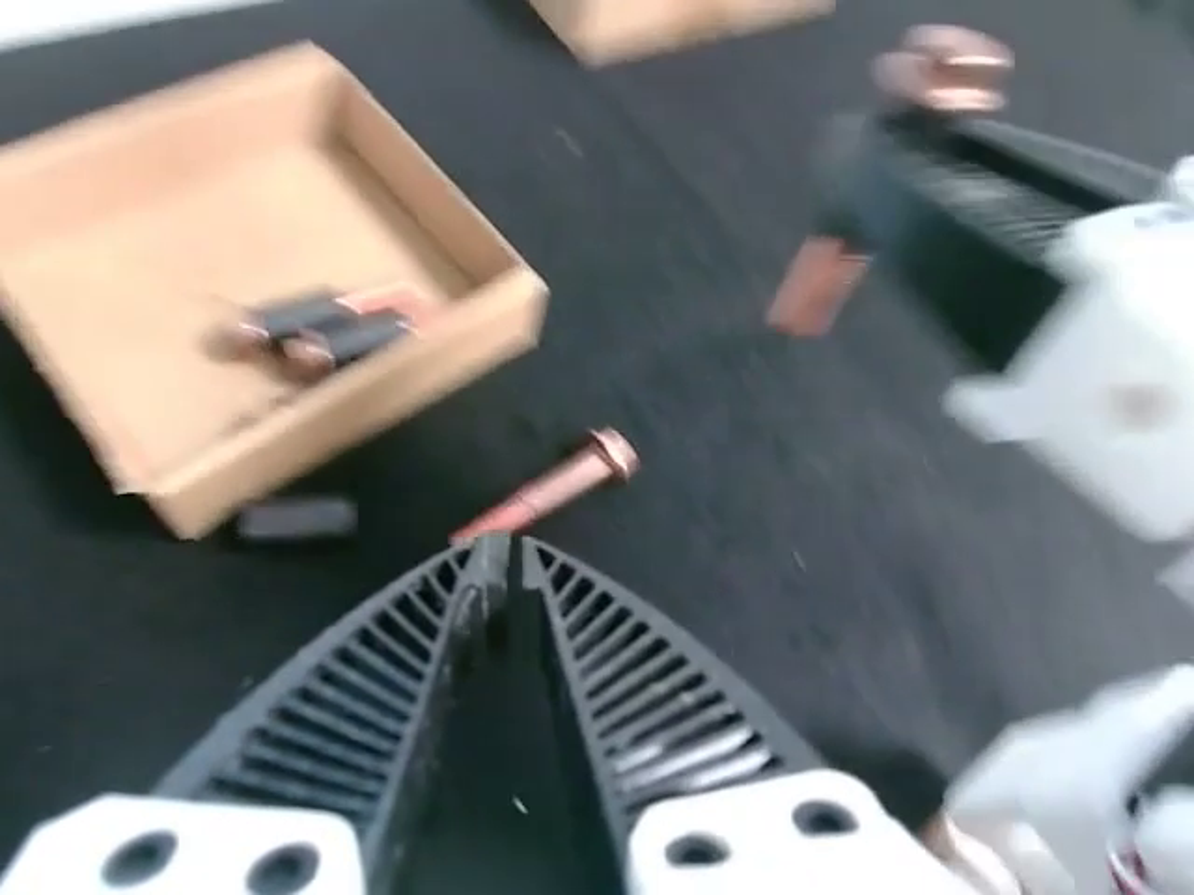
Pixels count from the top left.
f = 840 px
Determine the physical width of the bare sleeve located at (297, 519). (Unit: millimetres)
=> Around 17 millimetres.
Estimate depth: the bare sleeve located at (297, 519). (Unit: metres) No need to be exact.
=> Around 0.31 metres.
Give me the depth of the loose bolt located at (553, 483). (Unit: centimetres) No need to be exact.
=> Around 33 centimetres.
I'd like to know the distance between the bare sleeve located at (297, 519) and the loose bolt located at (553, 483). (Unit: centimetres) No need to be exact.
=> Around 10 centimetres.
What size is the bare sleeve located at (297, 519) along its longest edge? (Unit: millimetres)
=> Around 42 millimetres.
